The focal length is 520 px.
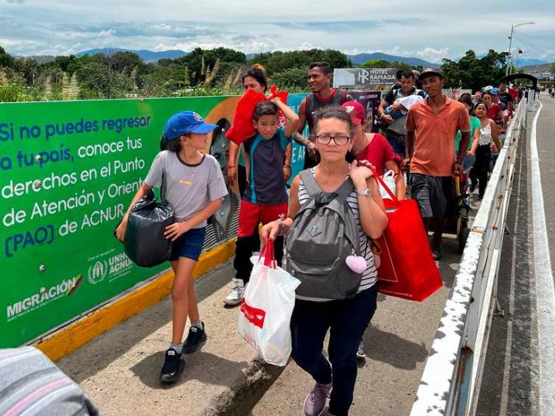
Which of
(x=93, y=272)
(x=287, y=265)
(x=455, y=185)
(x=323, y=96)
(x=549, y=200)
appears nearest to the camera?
(x=287, y=265)

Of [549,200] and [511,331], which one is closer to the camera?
[511,331]

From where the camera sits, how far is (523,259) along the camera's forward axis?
20.7 feet

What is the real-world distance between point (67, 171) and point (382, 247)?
222 centimetres

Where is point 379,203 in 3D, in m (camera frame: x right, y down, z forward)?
(0.50, -0.02, 2.55)

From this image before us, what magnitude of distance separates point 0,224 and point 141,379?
129 cm

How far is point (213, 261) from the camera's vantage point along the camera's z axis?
5486mm

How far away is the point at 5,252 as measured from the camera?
3.17m

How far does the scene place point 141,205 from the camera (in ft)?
10.7

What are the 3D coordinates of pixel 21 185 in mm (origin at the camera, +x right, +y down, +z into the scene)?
(-1591, -138, 3219)

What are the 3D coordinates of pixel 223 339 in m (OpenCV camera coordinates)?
(-0.41, 0.99, 3.90)

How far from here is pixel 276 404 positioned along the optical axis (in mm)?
3383

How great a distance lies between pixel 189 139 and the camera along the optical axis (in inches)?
133

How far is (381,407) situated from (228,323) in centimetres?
142

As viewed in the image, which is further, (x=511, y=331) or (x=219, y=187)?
(x=511, y=331)

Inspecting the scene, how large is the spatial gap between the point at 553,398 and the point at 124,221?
305cm

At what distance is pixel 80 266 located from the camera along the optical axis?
12.5ft

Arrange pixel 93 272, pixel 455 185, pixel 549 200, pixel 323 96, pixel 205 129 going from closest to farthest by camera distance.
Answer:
1. pixel 205 129
2. pixel 93 272
3. pixel 323 96
4. pixel 455 185
5. pixel 549 200

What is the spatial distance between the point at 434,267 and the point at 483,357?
32.2 inches

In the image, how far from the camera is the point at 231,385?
3.27 metres

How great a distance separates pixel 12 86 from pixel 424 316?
4.42 meters

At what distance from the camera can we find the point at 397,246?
8.54 ft

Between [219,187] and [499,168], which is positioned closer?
[219,187]
